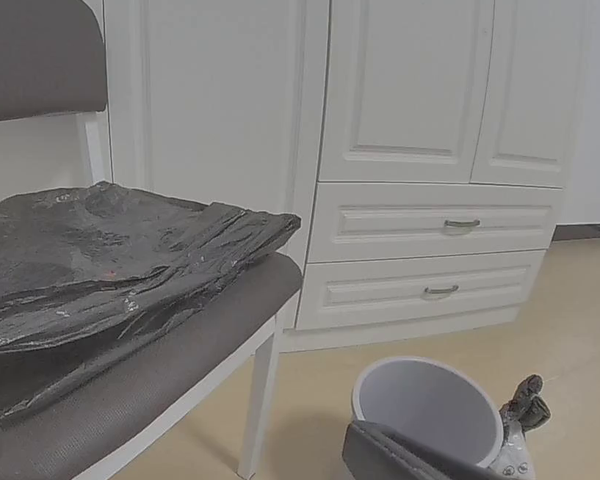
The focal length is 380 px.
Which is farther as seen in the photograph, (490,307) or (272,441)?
(490,307)

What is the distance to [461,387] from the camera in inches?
24.11

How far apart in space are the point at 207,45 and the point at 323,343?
0.750m

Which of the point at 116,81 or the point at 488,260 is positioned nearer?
the point at 116,81

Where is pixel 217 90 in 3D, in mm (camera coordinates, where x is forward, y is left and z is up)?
(640, 136, 267)

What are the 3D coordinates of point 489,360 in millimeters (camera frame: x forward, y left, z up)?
(1051, -546, -325)

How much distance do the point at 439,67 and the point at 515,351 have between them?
32.27 inches

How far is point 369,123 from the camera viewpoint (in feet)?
2.526

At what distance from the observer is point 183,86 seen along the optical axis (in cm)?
61.6

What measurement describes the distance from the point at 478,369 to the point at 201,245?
934 millimetres

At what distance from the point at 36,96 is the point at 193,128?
28.7cm

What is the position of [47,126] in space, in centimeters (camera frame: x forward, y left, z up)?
(54.9, 42.9, 20.7)

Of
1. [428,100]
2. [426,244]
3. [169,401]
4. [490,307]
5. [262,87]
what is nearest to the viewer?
[169,401]

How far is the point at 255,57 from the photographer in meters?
0.640

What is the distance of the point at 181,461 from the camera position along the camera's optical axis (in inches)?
24.44

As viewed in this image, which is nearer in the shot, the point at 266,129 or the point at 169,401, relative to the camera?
the point at 169,401

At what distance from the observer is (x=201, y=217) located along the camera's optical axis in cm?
45.0

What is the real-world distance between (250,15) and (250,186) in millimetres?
315

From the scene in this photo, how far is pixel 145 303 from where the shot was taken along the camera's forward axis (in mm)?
252

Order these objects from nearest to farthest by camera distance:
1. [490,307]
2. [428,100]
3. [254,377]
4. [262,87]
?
[254,377] < [262,87] < [428,100] < [490,307]

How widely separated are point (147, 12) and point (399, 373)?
2.423ft

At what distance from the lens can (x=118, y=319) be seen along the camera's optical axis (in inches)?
8.95

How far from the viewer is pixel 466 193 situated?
0.929m
